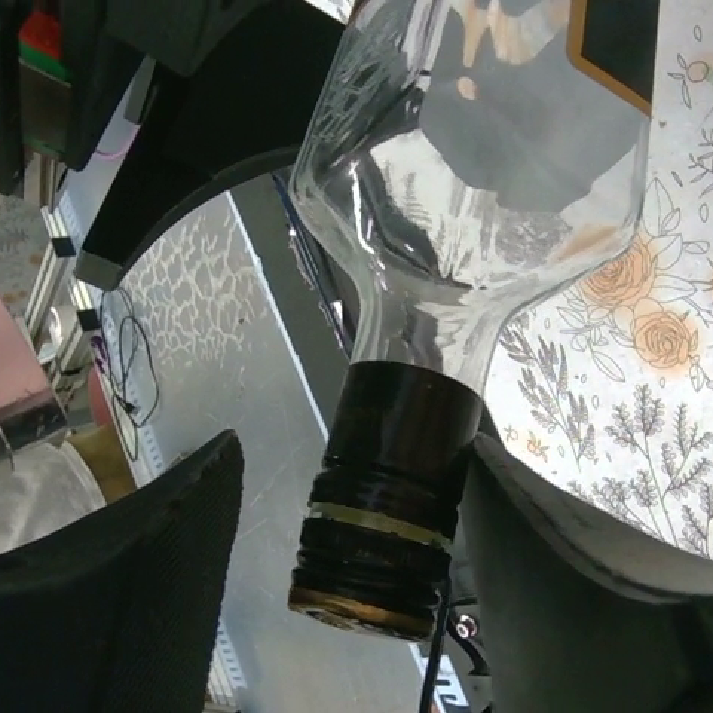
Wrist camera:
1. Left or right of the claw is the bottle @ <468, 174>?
right
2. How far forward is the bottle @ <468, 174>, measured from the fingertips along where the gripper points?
0.027 m
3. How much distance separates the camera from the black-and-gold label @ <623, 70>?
0.128 m
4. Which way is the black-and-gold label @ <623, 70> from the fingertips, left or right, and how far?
right by 0.054 m
